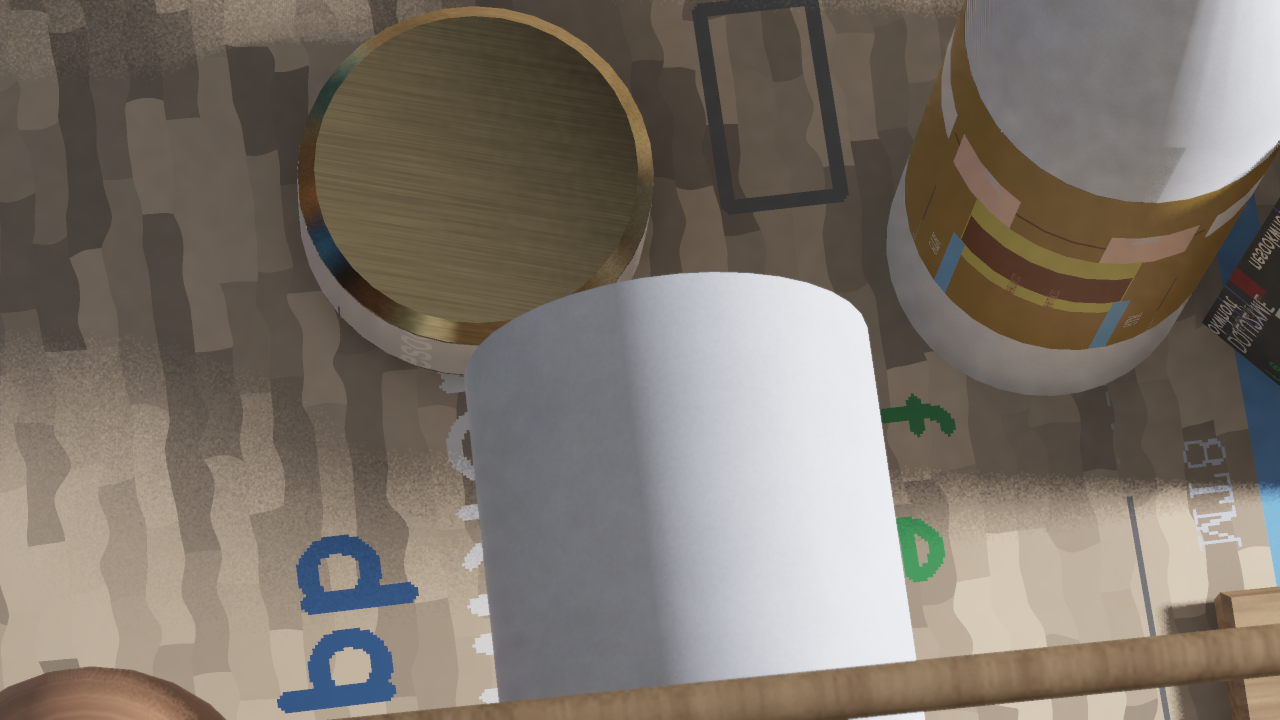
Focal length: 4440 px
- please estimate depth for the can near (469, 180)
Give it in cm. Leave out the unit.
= 105
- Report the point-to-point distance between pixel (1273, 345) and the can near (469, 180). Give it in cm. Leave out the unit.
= 20
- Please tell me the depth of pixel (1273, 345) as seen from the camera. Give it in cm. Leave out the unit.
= 107
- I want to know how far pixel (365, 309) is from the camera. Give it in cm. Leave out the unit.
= 105
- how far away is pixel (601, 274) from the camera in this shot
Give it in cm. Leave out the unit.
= 105
